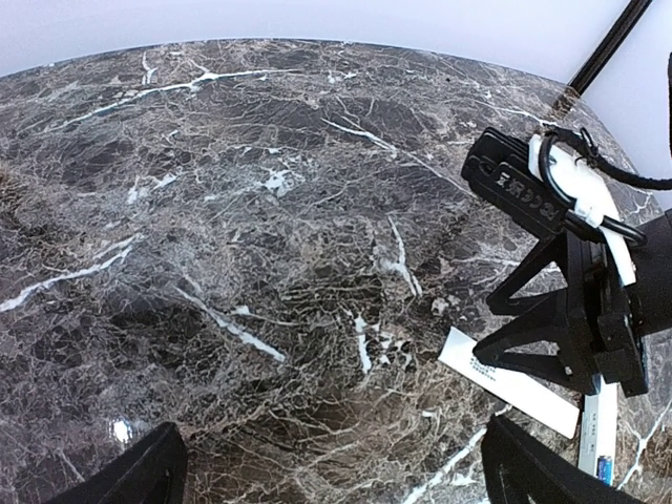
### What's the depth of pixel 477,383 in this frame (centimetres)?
23.8 centimetres.

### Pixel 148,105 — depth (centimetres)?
29.9 centimetres.

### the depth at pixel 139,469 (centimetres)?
6.6 centimetres.

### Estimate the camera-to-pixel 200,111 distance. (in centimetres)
30.8 centimetres.

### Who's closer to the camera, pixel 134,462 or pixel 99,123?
Pixel 134,462.

